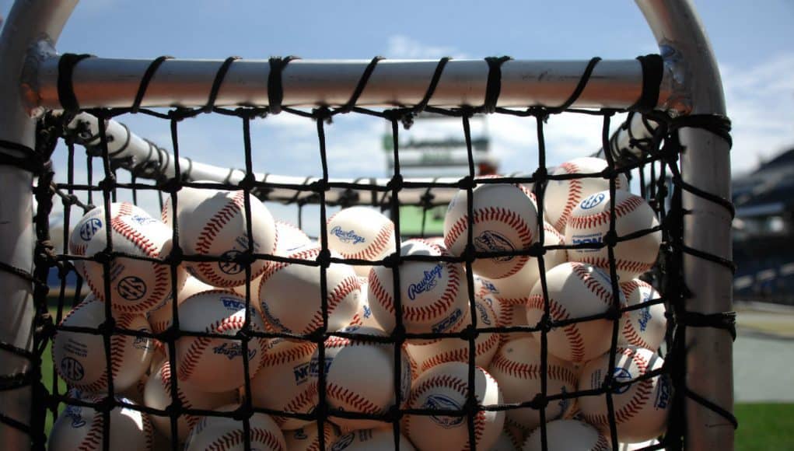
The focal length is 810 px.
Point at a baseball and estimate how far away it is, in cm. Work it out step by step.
Location: (222, 232)
Endpoints: (169, 197), (264, 267)
Span in the image = √((264 − 169)² + (267 − 197)²) = 118 px
Actual span ≈ 7.9 cm
Depth = focal length × actual span / span in the image = 810 × 7.9 / 118 = 54.2 cm
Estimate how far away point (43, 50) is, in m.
0.498
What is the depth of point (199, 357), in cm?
54.0
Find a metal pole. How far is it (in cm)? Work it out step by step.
Location: (344, 82)
Endpoints: (35, 86), (664, 91)
Span in the image = √((664 − 35)² + (91 − 86)²) = 629 px
Actual span ≈ 37.9 cm
Depth = focal length × actual span / span in the image = 810 × 37.9 / 629 = 48.8 cm
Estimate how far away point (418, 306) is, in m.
0.545
